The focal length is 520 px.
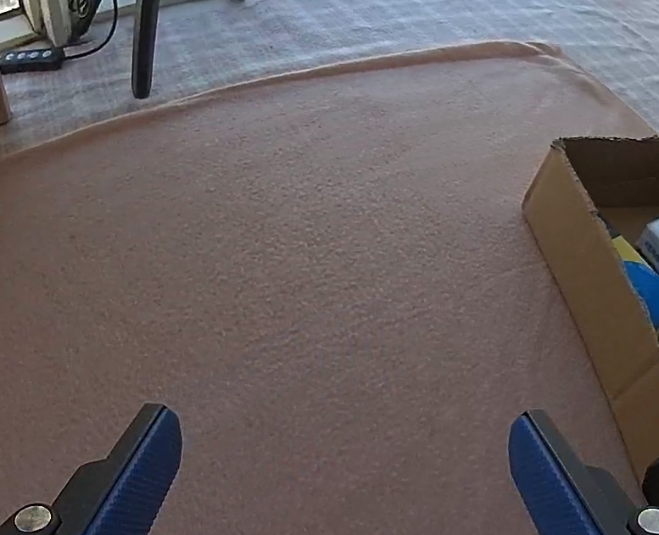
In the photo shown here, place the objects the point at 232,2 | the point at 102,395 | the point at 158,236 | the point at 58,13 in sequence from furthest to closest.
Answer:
the point at 232,2
the point at 58,13
the point at 158,236
the point at 102,395

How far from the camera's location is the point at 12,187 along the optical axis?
0.313 m

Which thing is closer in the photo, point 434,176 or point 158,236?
point 158,236

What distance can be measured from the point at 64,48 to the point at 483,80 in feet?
1.301

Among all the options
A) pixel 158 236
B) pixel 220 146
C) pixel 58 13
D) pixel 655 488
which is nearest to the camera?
pixel 655 488

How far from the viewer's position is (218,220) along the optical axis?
314mm

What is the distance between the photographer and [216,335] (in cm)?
26.9

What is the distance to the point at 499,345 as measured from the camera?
0.283 meters

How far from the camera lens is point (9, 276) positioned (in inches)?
10.76

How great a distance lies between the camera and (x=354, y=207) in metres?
0.332

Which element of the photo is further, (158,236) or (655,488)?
(158,236)

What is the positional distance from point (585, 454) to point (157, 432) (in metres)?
0.237

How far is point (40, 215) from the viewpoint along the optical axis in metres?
0.301

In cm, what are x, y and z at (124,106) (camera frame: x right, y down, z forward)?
(-16.1, -12.6, 37.3)

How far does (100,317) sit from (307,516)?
5.96 inches

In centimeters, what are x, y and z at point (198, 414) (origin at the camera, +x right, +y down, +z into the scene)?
(-6.4, 7.1, 24.3)

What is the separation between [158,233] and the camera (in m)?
0.304

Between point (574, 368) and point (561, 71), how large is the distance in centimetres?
34.2

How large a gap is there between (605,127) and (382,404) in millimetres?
354

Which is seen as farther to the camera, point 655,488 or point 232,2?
point 232,2

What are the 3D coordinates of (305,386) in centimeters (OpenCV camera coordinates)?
(-1.2, 6.0, 25.8)

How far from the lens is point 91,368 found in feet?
0.814

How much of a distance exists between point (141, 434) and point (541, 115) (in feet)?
1.416
